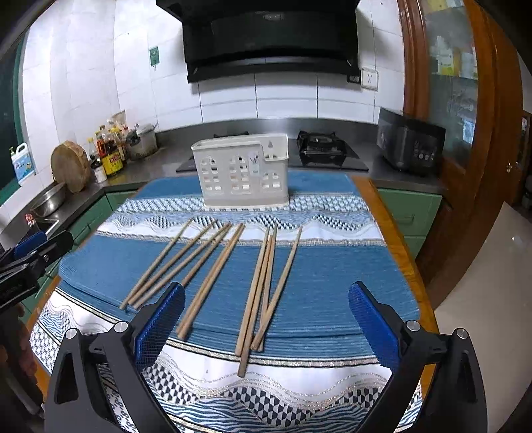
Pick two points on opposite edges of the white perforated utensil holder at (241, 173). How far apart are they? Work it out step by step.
Physical size ≈ 15.9 cm
Opposite edges: (239, 135), (242, 208)
Apparent size = √((242 - 239)² + (208 - 135)²) = 73 px
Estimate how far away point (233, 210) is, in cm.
44.2
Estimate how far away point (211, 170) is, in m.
0.400
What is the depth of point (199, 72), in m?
0.826
